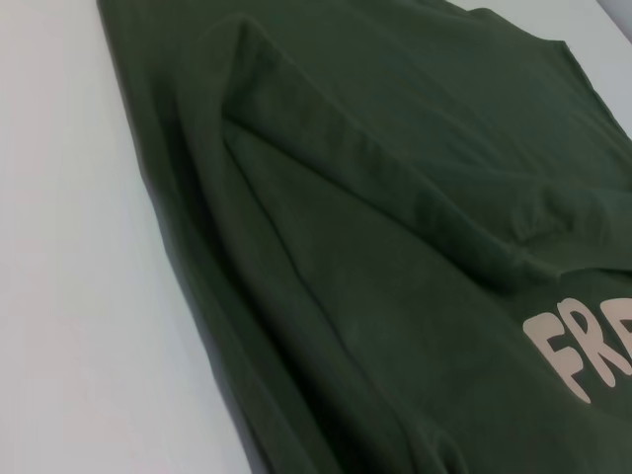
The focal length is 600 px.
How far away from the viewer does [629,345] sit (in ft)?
1.133

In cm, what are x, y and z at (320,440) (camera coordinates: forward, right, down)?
(19.8, 0.4, 6.6)

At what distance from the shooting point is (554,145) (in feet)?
1.538

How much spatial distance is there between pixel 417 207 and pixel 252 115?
0.092 meters

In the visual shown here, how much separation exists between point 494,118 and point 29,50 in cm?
31.6

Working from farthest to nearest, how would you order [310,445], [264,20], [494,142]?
[494,142] > [264,20] > [310,445]

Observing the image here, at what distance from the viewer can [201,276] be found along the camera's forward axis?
0.213 metres

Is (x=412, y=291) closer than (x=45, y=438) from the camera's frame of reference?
No

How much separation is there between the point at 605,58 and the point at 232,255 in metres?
0.677

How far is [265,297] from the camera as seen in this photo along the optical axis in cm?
21.5

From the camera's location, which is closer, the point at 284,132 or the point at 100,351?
the point at 100,351

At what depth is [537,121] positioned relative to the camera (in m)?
0.478

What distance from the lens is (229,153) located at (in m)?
0.243

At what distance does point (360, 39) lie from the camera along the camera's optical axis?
0.396 metres

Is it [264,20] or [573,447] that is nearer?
[573,447]

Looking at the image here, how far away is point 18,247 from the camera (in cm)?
18.4

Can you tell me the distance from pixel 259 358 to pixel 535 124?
356 millimetres

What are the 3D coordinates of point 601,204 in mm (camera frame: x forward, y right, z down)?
(446, 215, -27)

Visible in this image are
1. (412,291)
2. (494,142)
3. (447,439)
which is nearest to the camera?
(447,439)

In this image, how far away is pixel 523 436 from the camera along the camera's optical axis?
0.251 m

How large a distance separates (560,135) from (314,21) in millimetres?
234

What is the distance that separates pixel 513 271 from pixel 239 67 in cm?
16.8

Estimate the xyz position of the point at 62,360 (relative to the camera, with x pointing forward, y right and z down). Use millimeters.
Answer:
(171, -69, 34)
